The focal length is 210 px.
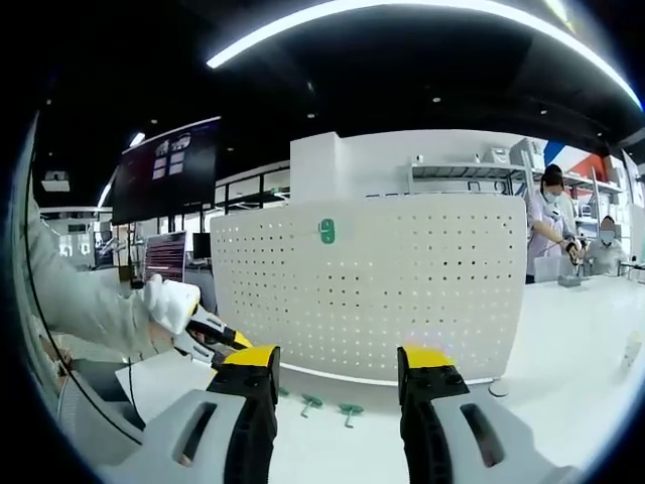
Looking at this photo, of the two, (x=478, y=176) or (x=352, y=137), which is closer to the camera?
(x=478, y=176)

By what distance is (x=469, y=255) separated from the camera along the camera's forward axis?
1.005ft

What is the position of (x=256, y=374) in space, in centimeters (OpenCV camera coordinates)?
(-3.3, 5.4, 7.5)

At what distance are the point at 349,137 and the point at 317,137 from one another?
1.553ft

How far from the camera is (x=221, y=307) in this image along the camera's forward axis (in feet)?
1.685

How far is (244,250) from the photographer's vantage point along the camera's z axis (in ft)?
1.516

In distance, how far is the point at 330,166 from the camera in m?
2.767

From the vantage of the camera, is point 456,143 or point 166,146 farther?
point 456,143

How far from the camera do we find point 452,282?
12.58 inches

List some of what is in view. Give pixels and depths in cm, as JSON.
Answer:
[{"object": "dark monitor", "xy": [166, 171], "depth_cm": 57.4}, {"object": "pegboard", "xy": [383, 292], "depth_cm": 36.1}]

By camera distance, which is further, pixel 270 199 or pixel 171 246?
pixel 270 199

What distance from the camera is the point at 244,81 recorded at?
1.725m

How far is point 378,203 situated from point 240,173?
4.608 m

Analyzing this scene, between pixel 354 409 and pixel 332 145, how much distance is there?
3.000 meters

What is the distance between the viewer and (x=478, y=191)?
2336mm

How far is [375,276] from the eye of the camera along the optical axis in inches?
14.33

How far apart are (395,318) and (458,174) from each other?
2644 millimetres

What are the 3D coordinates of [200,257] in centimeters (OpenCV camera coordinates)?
(-182.9, 12.4, 251.1)
